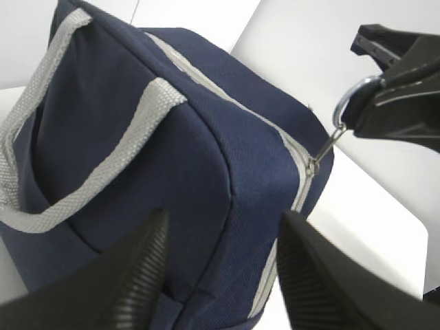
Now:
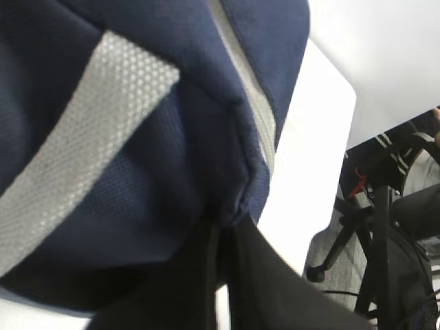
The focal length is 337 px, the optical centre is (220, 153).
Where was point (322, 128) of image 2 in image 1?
[394, 265]
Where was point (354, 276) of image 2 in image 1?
out of view
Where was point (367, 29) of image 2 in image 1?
[425, 168]
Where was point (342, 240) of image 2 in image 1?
out of view
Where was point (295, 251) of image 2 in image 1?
out of view
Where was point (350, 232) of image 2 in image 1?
out of view
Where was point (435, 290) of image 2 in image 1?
out of view
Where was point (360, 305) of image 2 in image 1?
out of view
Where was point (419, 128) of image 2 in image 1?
out of view
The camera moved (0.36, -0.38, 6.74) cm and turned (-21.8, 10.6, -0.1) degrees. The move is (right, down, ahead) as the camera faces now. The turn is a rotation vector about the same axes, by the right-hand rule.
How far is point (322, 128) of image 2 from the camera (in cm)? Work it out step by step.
Match in image 1: (394, 265)
Lens distortion: small
Without the rotation = (394, 265) rotated by (21.8, -10.6, 0.1) degrees = (315, 130)
Parallax in x = 315 - 322 = -7 px, too small to triangulate
Estimated depth: about 56.5 cm
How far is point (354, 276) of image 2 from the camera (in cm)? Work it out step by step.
Match in image 1: out of view, so can't triangulate
Estimated depth: about 149.4 cm
